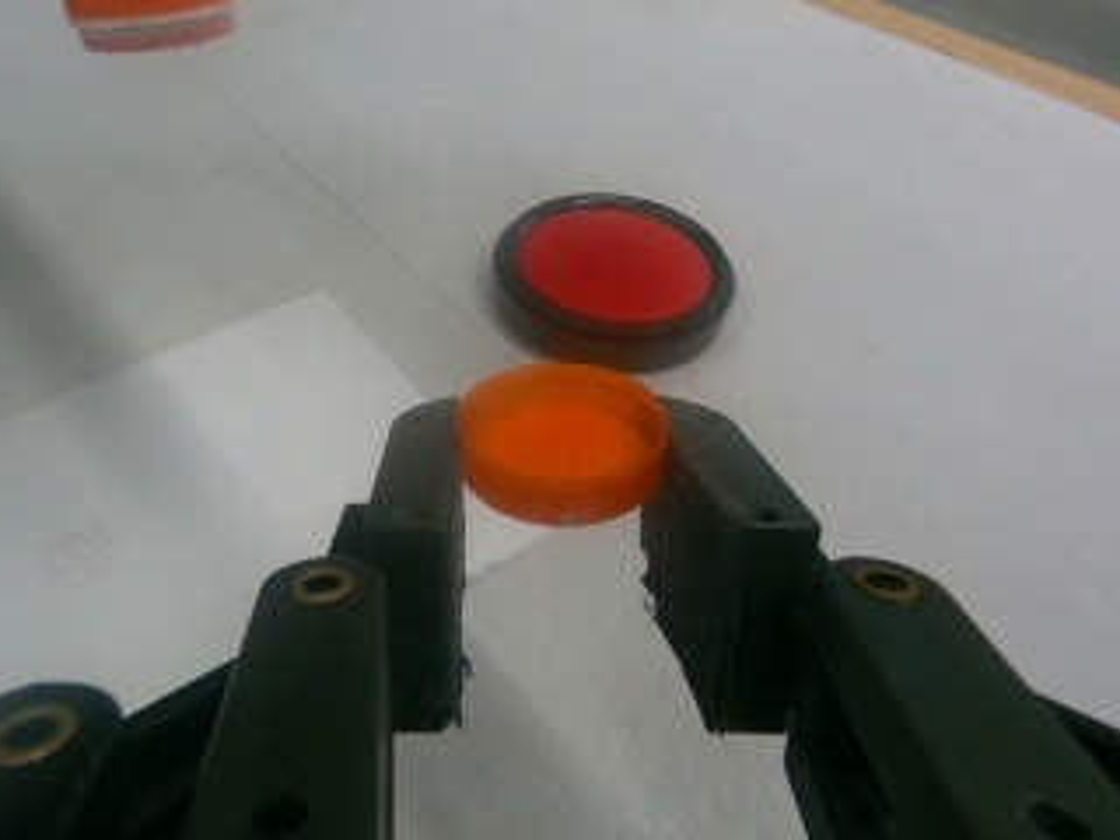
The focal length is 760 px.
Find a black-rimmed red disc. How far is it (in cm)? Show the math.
Position in the image: (610, 271)
Endpoints: (494, 261), (729, 300)
Apparent size = √((729 - 494)² + (300 - 261)²) = 238 px
Physical size ≈ 6.5 cm
Distance = focal length · physical size / apparent size = 760 · 6.5 / 238 = 20.8 cm
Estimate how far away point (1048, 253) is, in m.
0.249
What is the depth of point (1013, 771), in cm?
4.8
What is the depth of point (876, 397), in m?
0.202
